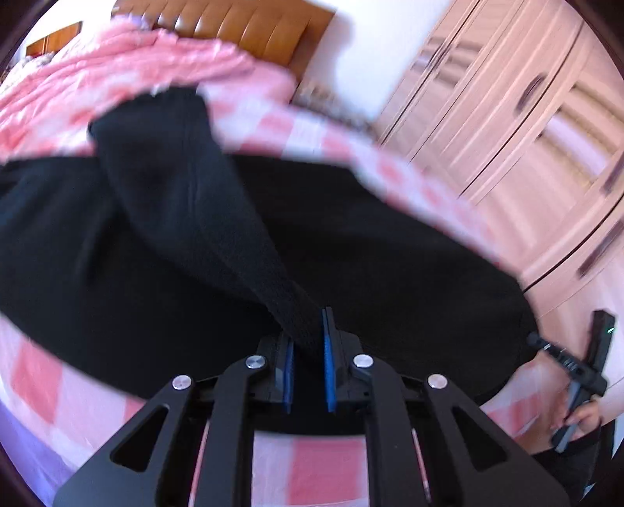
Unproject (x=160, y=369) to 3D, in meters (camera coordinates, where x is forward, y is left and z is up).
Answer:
(0.120, 0.096, -0.072)

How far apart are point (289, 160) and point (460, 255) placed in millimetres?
270

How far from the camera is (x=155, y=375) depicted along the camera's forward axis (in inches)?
4.56

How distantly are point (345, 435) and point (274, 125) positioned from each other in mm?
402

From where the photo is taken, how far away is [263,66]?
1037mm

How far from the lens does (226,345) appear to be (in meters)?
0.146

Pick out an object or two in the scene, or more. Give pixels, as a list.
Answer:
- brown padded headboard (249, 27)

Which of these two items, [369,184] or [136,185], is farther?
[369,184]

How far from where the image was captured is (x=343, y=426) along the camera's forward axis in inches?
5.32

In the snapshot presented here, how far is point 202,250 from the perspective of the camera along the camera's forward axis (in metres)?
0.154

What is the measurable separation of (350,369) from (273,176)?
216 millimetres

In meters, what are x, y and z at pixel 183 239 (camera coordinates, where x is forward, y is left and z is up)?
(0.156, 0.091, 0.013)

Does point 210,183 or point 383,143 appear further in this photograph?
point 383,143

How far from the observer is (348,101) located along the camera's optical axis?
147.3 cm

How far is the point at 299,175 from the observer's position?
257mm

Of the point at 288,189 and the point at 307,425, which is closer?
the point at 307,425

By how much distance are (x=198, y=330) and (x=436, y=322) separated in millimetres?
213

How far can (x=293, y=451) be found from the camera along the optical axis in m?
0.115
